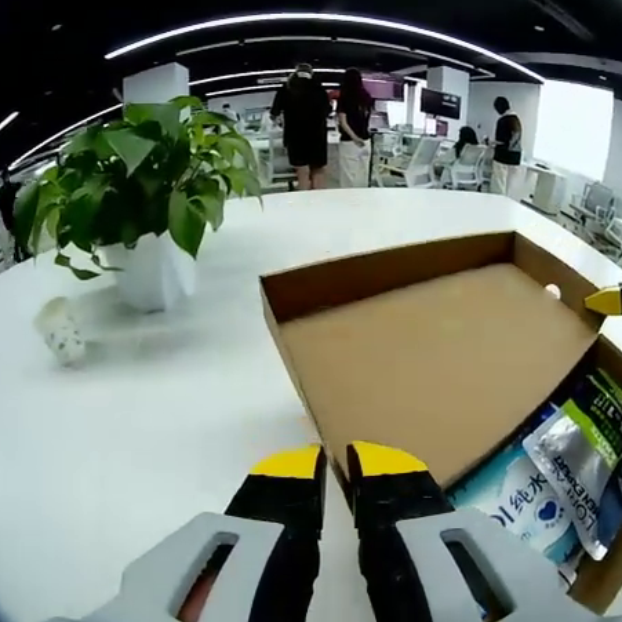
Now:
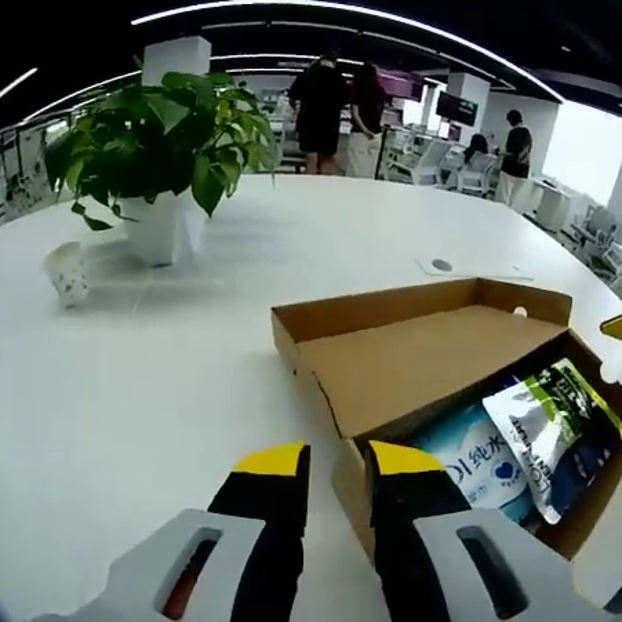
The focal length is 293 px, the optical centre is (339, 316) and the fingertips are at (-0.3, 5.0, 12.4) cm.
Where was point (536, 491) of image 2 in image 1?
[581, 528]
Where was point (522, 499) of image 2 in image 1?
[565, 539]
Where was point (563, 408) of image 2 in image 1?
[603, 428]
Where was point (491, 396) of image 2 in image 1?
[531, 434]
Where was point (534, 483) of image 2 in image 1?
[579, 520]
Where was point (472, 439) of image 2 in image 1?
[512, 482]
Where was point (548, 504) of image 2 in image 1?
[594, 540]
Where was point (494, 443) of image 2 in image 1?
[535, 483]
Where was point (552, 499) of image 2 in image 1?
[598, 534]
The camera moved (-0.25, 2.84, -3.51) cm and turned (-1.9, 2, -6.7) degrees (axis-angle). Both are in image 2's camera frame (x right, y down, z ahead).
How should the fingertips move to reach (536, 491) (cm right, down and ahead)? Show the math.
Same point in image 1: (581, 528)
Lens distortion: too large to triangulate
Depth by eye ~ 14.4 cm
Right of the camera ~ 13.9 cm
Down from the camera ~ 12.3 cm
Offset = (right, down, depth) - fingertips = (13.9, 12.3, 14.4) - (-0.3, 5.0, 12.4) = (14.2, 7.3, 2.0) cm
Between the fingers? no
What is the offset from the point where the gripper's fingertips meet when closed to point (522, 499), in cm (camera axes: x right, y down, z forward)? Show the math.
Same point in image 1: (565, 539)
Lens distortion: too large to triangulate
Depth by eye ~ 15.6 cm
Right of the camera ~ 13.8 cm
Down from the camera ~ 13.8 cm
Offset = (right, down, depth) - fingertips = (13.8, 13.8, 15.6) - (-0.3, 5.0, 12.4) = (14.1, 8.8, 3.2) cm
Between the fingers? no
